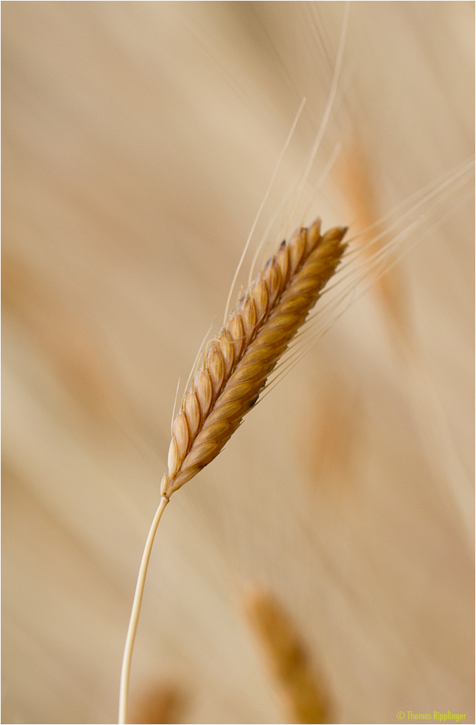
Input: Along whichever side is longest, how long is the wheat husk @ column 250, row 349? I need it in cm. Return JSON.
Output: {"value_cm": 6.2}
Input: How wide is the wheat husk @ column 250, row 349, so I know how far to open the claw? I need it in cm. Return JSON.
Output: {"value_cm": 1.2}
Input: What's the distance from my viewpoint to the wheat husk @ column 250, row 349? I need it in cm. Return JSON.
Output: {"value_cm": 11.2}
